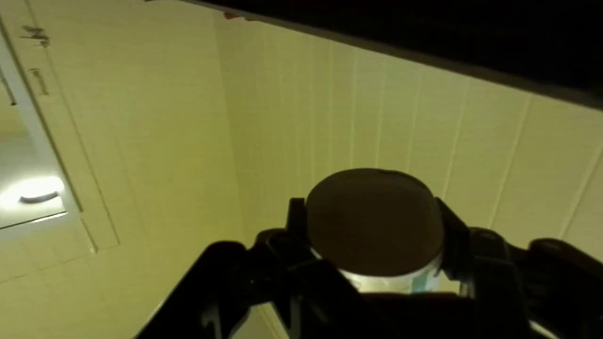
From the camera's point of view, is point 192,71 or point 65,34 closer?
point 65,34

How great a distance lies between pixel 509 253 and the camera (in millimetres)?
119

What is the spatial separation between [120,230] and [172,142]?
1.473 feet

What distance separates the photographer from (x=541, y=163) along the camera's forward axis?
1.370 ft

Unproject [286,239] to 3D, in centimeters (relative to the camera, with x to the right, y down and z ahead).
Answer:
(-0.6, 2.4, 12.2)

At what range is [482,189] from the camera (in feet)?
1.639

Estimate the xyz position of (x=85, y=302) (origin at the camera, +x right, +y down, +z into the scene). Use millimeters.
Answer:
(-979, 587, 1548)

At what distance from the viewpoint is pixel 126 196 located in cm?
142.2

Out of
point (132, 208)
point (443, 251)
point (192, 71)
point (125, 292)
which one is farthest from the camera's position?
point (125, 292)

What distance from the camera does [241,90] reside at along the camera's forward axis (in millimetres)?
1229

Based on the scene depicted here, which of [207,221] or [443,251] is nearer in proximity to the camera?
[443,251]

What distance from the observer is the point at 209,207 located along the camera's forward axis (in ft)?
5.316

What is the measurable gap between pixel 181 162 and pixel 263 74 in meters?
0.636

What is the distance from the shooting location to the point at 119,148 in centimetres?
132.6

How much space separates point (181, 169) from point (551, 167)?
1343 mm

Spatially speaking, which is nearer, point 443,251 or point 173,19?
point 443,251

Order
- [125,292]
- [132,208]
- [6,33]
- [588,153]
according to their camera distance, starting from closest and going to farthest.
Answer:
1. [588,153]
2. [6,33]
3. [132,208]
4. [125,292]

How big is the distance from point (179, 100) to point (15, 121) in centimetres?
52.3

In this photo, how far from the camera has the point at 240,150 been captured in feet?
4.735

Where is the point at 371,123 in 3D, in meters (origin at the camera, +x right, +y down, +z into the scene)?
(0.133, -0.094, 0.672)

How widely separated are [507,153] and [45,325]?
74.08 inches

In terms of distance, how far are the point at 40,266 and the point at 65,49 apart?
87.3 cm

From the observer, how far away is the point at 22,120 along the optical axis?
3.760 feet
